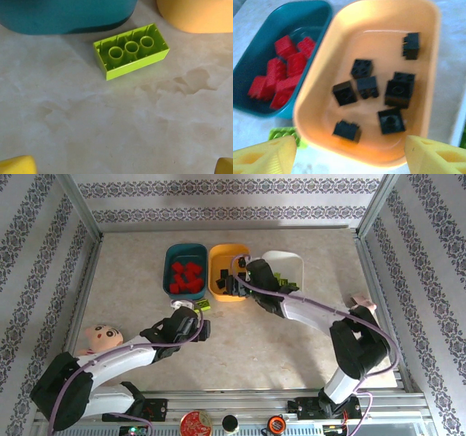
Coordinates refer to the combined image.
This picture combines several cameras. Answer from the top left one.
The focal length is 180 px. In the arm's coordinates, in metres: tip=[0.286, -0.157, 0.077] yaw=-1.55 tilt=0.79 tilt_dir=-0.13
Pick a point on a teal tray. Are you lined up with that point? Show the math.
Teal tray: at (58, 10)
Spot straight below the gripper: (114, 164)
Offset right in the image ≈ -0.050 m
Offset up in the image ≈ 0.113 m
Image right, in the arm's axes = (cos(yaw), sin(yaw)) = (cos(-1.55), sin(-1.55)) = (0.021, -1.000)
Image up, in the arm's axes = (-sin(yaw), cos(yaw)) = (1.000, 0.021)
Move = offset right * image right + offset up * image up = -0.050 * (0.021, -1.000) + 0.113 * (1.000, 0.021) = (0.112, 0.052) m
Target = tip + move = (0.286, -0.157) + (0.112, 0.052) = (0.398, -0.105) m
Length of the move = sqrt(0.112^2 + 0.052^2) = 0.123 m
Lined up (within 0.02 m)? 0.123 >= 0.02, so no
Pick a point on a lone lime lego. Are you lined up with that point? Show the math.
Lone lime lego: at (131, 50)
Spot straight below the gripper: (114, 164)
Offset right in the image ≈ 0.013 m
Offset up in the image ≈ 0.103 m
Image right, in the arm's axes = (cos(yaw), sin(yaw)) = (cos(-1.55), sin(-1.55)) = (0.021, -1.000)
Image up, in the arm's axes = (-sin(yaw), cos(yaw)) = (1.000, 0.021)
Move = offset right * image right + offset up * image up = 0.013 * (0.021, -1.000) + 0.103 * (1.000, 0.021) = (0.103, -0.011) m
Target = tip + move = (0.286, -0.157) + (0.103, -0.011) = (0.389, -0.168) m
Length of the move = sqrt(0.103^2 + (-0.011)^2) = 0.104 m
Lined up (within 0.02 m)? 0.104 >= 0.02, so no
